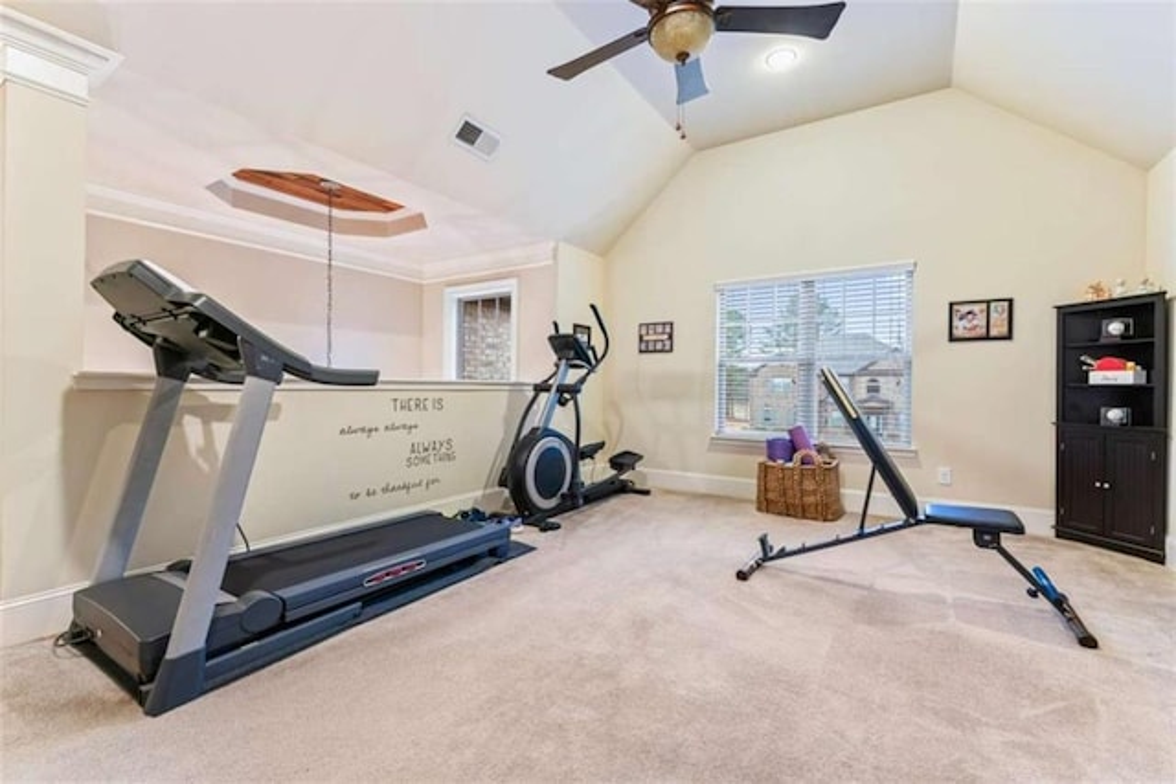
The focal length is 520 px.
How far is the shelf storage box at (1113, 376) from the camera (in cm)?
320.4
